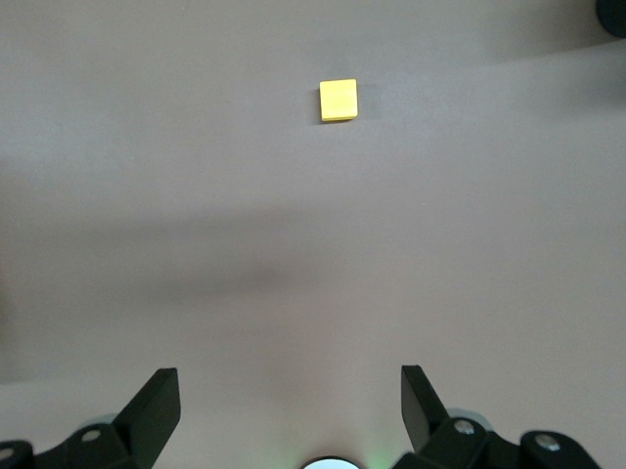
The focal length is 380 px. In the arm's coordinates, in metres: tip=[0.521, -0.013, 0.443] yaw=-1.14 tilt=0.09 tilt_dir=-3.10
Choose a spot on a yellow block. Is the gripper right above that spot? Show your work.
Yellow block: pixel (337, 93)
Going straight down, the gripper lands at: (315, 217)
Offset right in the image ≈ 0.032 m
Offset up in the image ≈ 0.178 m
Image right, in the arm's axes = (cos(yaw), sin(yaw)) = (cos(-1.14), sin(-1.14)) = (0.418, -0.909)
Image up, in the arm's axes = (-sin(yaw), cos(yaw)) = (0.909, 0.418)
Move = offset right × image right + offset up × image up = 0.032 × (0.418, -0.909) + 0.178 × (0.909, 0.418) = (0.175, 0.045) m
New position = tip + move = (0.521, -0.013) + (0.175, 0.045) = (0.696, 0.032) m
Length of the move = √(0.175² + 0.045²) = 0.181 m
Lined up (within 0.02 m)? 0.181 ≥ 0.02, so no
